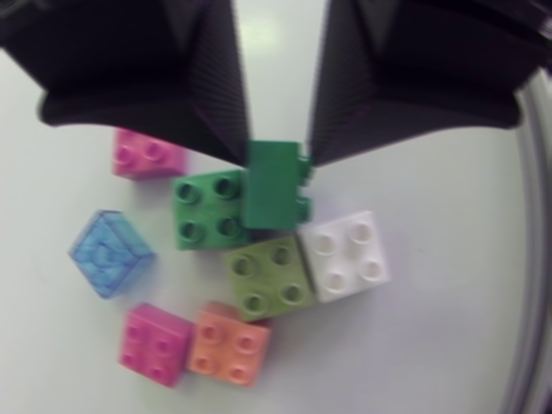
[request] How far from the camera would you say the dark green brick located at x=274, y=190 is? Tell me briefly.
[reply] About 10.0 cm.
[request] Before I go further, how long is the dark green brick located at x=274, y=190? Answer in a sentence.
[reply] It's about 3.1 cm long.
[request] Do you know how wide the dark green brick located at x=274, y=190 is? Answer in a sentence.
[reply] I'd say 1.9 cm.
